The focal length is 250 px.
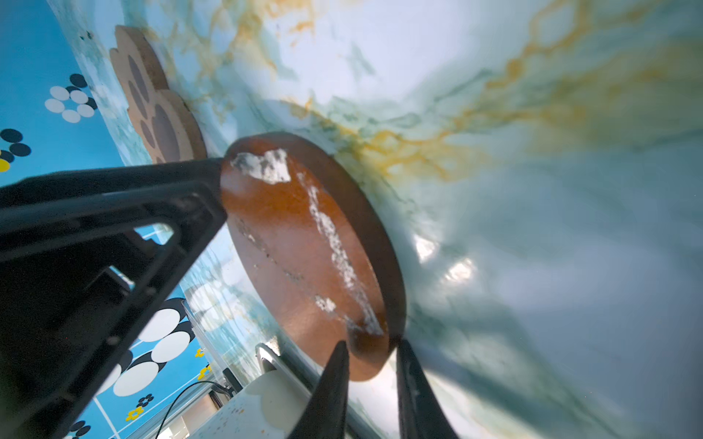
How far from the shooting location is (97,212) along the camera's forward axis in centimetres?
6.6

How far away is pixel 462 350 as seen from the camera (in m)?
0.078

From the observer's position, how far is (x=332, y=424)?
6.1 cm

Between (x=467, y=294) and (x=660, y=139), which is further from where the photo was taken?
(x=467, y=294)

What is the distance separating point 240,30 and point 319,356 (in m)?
0.135

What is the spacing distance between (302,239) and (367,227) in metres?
0.029

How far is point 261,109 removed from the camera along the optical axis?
0.312 ft

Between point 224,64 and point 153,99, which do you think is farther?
point 153,99

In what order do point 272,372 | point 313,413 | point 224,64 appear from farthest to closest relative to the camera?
point 272,372
point 224,64
point 313,413

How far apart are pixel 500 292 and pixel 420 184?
0.033m

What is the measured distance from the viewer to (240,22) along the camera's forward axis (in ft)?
0.275

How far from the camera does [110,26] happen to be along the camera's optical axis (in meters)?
0.175

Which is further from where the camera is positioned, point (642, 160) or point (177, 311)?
point (177, 311)

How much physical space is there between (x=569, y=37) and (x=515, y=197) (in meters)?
0.026

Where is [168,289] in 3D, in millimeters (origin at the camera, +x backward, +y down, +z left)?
(-80, 23, 66)

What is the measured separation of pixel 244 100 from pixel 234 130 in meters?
0.021

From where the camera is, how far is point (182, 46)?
0.117 meters

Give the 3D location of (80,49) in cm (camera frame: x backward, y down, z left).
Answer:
(-26.2, -16.3, 31.1)

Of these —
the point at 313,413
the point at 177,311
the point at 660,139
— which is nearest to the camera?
the point at 660,139

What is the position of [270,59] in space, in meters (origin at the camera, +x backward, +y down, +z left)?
(-0.081, -0.048, 0.034)

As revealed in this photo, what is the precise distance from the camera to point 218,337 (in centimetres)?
42.5

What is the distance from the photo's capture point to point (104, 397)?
537 millimetres

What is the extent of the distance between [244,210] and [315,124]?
5.7 centimetres
